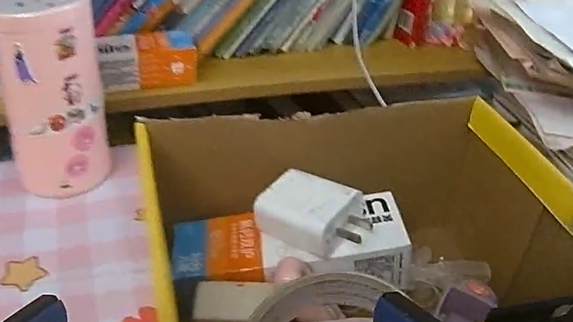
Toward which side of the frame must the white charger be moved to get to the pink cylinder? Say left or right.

Left

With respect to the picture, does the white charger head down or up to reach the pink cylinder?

Up

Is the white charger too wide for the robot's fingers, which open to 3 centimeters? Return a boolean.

True

